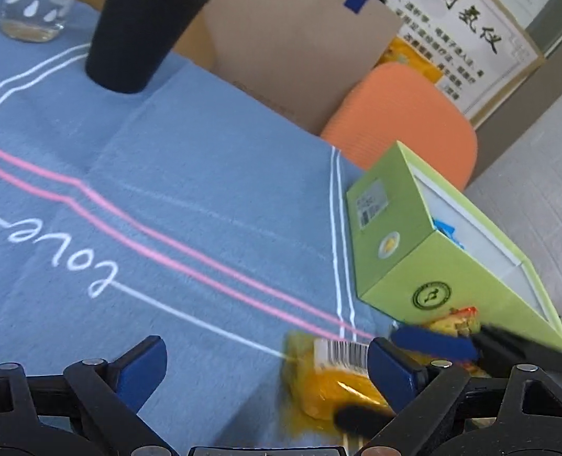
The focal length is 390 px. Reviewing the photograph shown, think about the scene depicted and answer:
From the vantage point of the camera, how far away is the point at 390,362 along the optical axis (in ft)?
0.40

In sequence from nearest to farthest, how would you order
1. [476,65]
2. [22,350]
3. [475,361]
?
[22,350]
[475,361]
[476,65]

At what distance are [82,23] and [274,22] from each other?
1.537 feet

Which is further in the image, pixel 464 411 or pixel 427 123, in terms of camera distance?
pixel 427 123

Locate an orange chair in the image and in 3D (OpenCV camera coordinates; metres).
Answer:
(409, 115), at (0.267, -0.234, 0.761)

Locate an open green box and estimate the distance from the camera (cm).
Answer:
[429, 257], 28.9 cm

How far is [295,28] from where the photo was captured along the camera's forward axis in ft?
2.43

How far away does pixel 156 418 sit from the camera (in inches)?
6.21

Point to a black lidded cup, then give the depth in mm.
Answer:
(147,22), 271 mm

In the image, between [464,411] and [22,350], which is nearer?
[464,411]

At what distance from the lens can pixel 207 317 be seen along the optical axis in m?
0.22

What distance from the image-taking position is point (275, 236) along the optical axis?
1.016ft

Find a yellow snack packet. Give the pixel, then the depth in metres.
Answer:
[327,385], 0.198 metres

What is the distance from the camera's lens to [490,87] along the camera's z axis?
40.28 inches

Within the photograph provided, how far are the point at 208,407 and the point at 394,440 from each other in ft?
0.45

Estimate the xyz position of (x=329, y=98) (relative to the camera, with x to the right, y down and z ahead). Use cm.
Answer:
(10.9, -29.3, 84.7)

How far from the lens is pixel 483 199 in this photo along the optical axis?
113.9 centimetres

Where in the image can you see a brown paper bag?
(299, 37)

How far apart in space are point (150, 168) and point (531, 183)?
1.10m

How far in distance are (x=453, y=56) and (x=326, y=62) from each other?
458 millimetres

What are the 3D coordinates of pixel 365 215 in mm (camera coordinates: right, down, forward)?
(83, -12, 377)

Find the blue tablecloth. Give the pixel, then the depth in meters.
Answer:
[0,247], 0.161 meters

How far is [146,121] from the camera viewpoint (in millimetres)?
307
